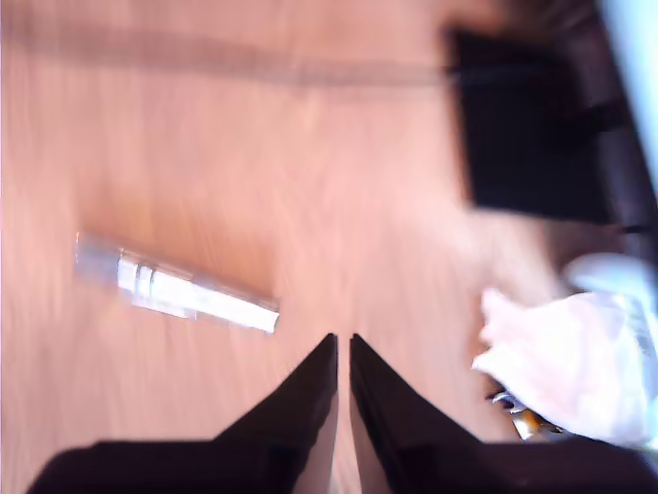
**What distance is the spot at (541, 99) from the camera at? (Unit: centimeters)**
Approx. 47.5 cm.

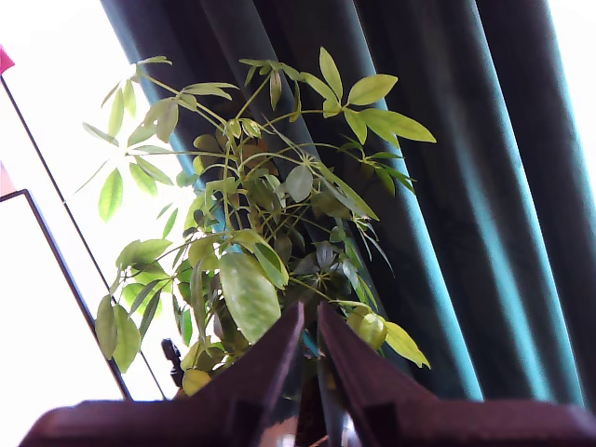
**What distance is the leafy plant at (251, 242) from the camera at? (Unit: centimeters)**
Approx. 33.2 cm.

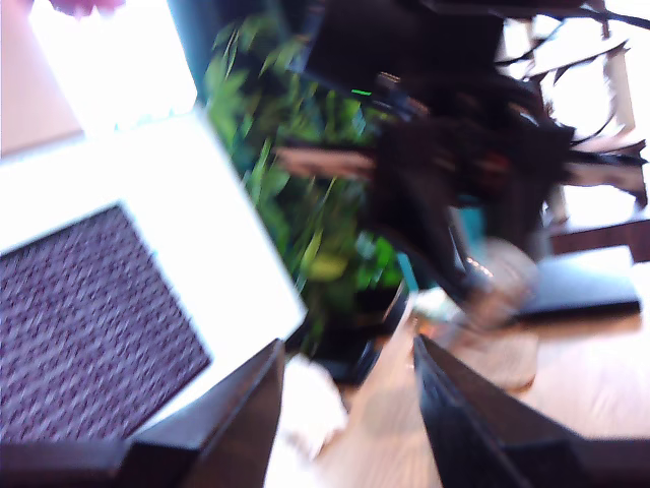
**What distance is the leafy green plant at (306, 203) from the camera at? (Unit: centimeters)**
Approx. 72.2 cm.

